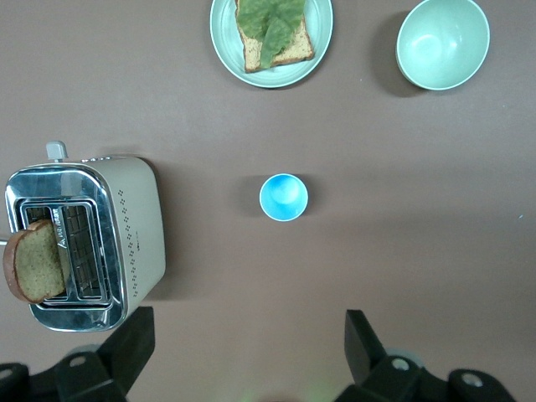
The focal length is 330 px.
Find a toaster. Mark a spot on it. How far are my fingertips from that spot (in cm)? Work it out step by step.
Where the fingertips would meet: at (250, 327), depth ≈ 16.4 cm
Toaster: at (138, 226), depth ≈ 51.4 cm
Forward = object depth - fingertip depth = 51.4 - 16.4 = 35.0 cm
Right of the fingertips ≈ -19.9 cm
Down from the fingertips ≈ -2.7 cm
Total distance = √(forward² + right² + down²) = √(35.0² + (-19.9)² + (-2.7)²) = 40.4 cm
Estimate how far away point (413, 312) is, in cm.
63.3
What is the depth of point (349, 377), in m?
0.670
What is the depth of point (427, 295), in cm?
62.4
